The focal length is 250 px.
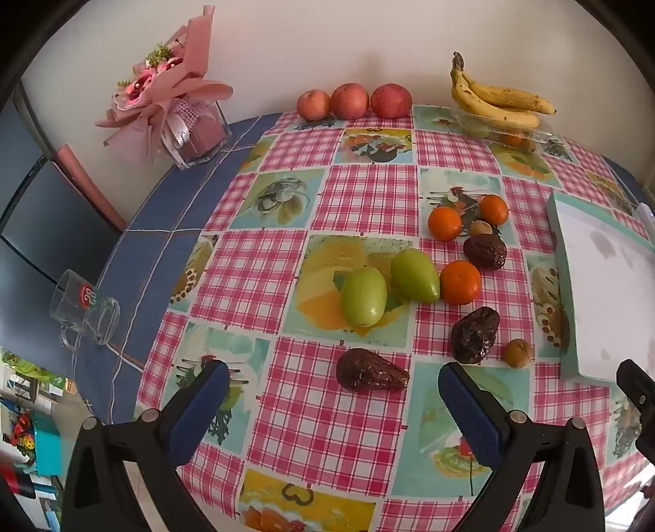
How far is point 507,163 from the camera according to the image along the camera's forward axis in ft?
0.89

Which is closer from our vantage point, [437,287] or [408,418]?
[408,418]

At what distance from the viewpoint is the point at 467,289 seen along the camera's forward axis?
18.5 centimetres

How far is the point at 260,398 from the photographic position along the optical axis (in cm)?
20.1

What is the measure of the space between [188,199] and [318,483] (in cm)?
45.8

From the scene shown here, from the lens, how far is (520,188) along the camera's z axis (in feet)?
0.82

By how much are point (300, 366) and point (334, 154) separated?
30.0 centimetres

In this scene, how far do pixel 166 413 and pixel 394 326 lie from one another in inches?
7.22

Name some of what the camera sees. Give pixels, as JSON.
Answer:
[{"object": "clear box", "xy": [488, 129]}, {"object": "glass mug", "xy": [84, 310]}, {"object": "glass vase", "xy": [180, 111]}]

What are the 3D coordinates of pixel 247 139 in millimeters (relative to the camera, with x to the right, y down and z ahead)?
(-177, -312, 441)

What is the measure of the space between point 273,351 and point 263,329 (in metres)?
0.03

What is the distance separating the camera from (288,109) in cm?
47.6

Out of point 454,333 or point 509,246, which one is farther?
point 509,246

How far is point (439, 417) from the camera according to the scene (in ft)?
0.54

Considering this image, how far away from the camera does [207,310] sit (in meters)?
0.26

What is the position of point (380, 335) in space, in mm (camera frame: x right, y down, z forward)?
(42, 40, 209)

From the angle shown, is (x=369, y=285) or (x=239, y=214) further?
(x=239, y=214)

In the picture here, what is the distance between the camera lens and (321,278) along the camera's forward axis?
248 millimetres
